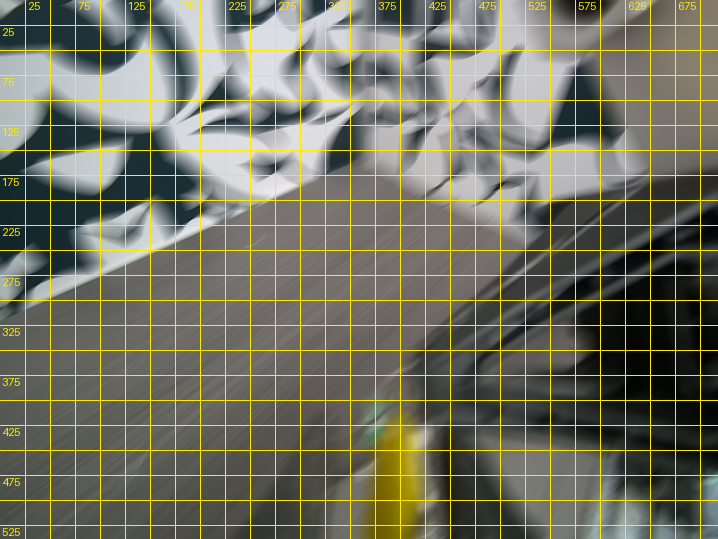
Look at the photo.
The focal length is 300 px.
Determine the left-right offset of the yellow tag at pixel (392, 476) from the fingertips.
0.003 m right

